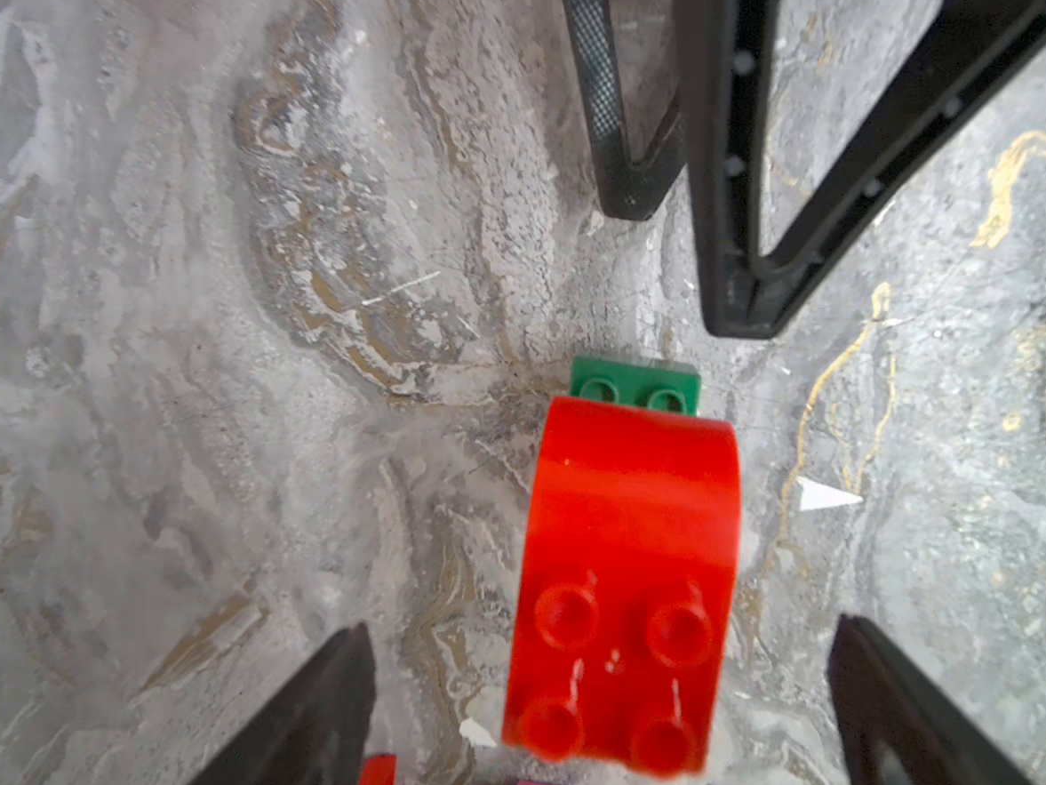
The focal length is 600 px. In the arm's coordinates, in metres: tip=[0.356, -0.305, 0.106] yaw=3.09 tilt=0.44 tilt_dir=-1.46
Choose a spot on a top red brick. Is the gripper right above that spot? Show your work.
Top red brick: pixel (633, 502)
Going straight down, the gripper lands at: (603, 649)
Error right in the image ≈ 0.005 m
Error up in the image ≈ 0.023 m
Image right, in the arm's axes = (cos(yaw), sin(yaw)) = (cos(3.09), sin(3.09)) = (-0.999, 0.052)
Image up, in the arm's axes = (-sin(yaw), cos(yaw)) = (-0.052, -0.999)
Move = error right × image right + error up × image up = 0.005 × (-0.999, 0.052) + 0.023 × (-0.052, -0.999) = (-0.006, -0.023) m
New position = tip + move = (0.356, -0.305) + (-0.006, -0.023) = (0.350, -0.328) m
Length of the move = √((-0.006)² + (-0.023)²) = 0.024 m
Lined up (within 0.02 m)? 0.024 ≥ 0.02, so no
